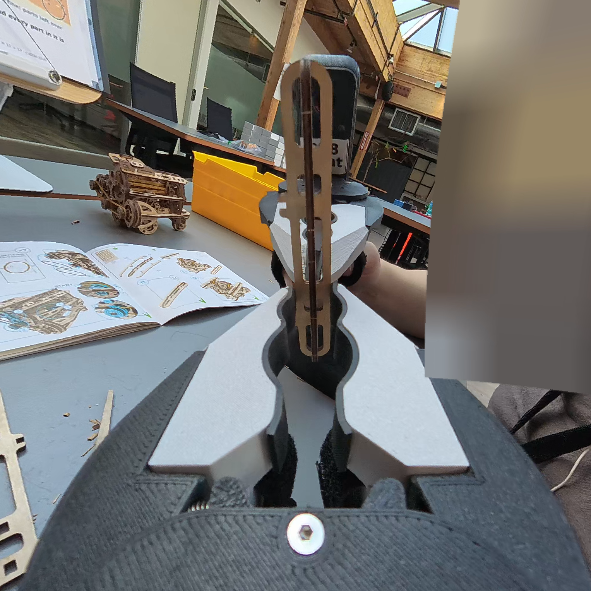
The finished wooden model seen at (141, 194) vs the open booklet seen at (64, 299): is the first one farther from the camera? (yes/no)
yes
